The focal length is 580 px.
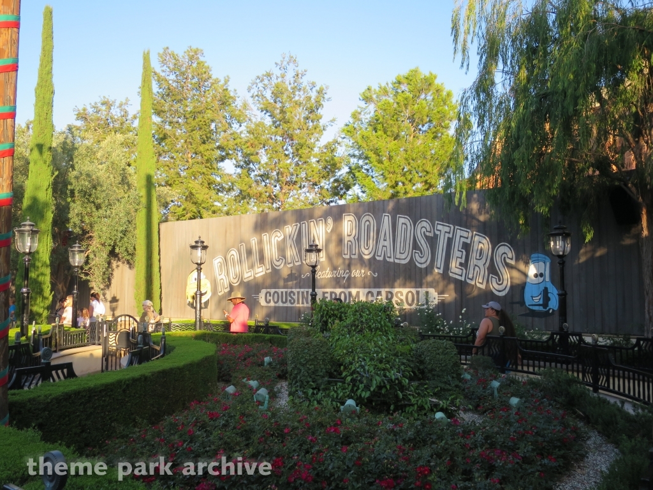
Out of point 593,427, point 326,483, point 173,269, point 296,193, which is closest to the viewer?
point 326,483

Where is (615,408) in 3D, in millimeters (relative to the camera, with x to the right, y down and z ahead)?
(3033, 1713, 6078)

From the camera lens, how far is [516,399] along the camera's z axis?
6.64 m

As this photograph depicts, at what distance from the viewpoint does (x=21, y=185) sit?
25.1 metres

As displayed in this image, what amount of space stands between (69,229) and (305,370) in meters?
19.0

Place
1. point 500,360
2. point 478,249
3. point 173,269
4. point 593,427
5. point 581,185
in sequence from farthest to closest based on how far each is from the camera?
1. point 173,269
2. point 478,249
3. point 581,185
4. point 500,360
5. point 593,427

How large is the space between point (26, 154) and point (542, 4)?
75.3 ft

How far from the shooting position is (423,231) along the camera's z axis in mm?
17047

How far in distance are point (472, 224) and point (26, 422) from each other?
13.2m

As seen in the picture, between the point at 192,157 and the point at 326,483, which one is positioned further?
the point at 192,157

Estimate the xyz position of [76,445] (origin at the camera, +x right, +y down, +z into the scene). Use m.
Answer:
(-2.24, 1.80, 5.19)

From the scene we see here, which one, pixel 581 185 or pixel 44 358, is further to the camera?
pixel 581 185

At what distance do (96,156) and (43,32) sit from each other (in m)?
6.45

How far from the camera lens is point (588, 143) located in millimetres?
11297

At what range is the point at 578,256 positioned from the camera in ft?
46.9

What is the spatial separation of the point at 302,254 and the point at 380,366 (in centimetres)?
1400

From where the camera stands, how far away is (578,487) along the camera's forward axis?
4762mm

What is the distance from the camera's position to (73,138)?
1176 inches

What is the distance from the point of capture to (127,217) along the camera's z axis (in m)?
27.1

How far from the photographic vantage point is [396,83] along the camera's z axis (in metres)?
33.8

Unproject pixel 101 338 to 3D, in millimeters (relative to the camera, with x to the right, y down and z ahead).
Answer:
(-5902, 2453, 15180)

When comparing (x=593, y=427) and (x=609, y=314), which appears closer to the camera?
(x=593, y=427)

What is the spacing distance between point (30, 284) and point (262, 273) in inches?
373
